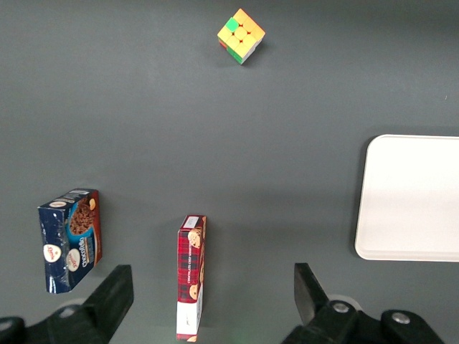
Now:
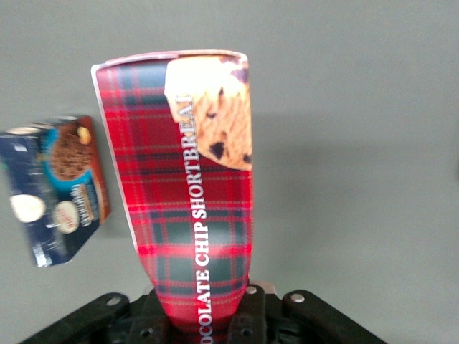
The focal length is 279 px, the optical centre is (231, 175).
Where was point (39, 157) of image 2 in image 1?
[64, 221]
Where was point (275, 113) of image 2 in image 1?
[221, 197]
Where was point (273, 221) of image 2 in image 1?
[219, 272]
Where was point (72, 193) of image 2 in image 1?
[79, 244]
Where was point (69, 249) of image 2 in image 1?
[71, 282]
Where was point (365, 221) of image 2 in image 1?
[285, 275]
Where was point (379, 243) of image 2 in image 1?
hidden
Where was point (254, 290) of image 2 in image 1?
on the gripper
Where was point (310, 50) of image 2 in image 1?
[243, 161]
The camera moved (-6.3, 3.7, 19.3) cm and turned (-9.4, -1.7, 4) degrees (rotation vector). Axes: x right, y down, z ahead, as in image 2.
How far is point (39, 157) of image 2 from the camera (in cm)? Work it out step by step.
Same point in image 1: (64, 221)
Lens distortion: small
Corrected for the turn = (64, 221) rotated by (9.4, 1.7, -4) degrees = (80, 185)
Parallax in x = 80 − 39 = 41 px
Pixels from centre = 80 − 231 = -151 px
Depth = (focal length × move right − pixels from centre × move ahead) / parallax = (279 × (-6.3) − (-151) × 19.3) / 41 = (-1757.7 − (-2914.3)) / 41 = 1156.6 / 41 = 28.2 cm
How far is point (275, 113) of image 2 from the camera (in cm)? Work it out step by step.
Same point in image 1: (221, 197)
Lens distortion: small
Corrected for the turn = (221, 197) rotated by (9.4, 1.7, -4) degrees = (229, 152)
Parallax in x = 229 − 275 = -46 px
Pixels from centre = 229 − 231 = -2 px
Depth = (focal length × move right − pixels from centre × move ahead) / parallax = (279 × (-6.3) − (-2) × 19.3) / (-46) = (-1757.7 − (-38.6)) / (-46) = -1719.1 / (-46) = 37.4 cm
